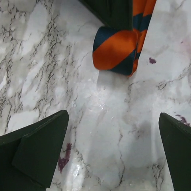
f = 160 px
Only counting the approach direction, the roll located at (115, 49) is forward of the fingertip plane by 5 centimeters.
